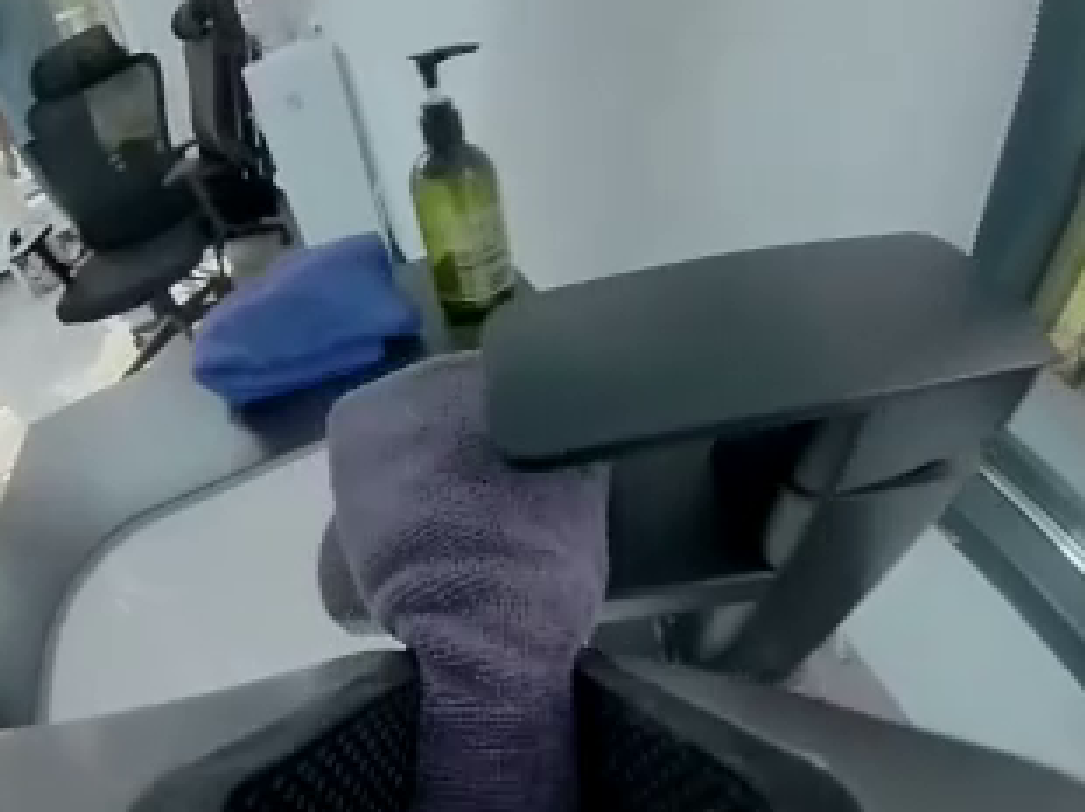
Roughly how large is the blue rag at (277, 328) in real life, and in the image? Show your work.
True size ≈ 15.5 cm
Edges: (193, 357), (402, 288)
Apparent size = √((402 − 193)² + (357 − 288)²) = 220 px
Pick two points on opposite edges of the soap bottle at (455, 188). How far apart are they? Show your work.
True size ≈ 18.2 cm
Edges: (434, 51), (476, 317)
Apparent size = √((476 − 434)² + (317 − 51)²) = 269 px
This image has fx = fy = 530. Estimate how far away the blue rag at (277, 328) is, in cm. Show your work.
Depth = focal length × true size / apparent size = 530 × 15.5 / 220 = 37.3 cm
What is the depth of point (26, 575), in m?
0.288
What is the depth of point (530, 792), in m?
0.095
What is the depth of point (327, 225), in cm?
168.0
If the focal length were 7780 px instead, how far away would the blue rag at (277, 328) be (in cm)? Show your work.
Depth = focal length × true size / apparent size = 7780 × 15.5 / 220 = 548.1 cm
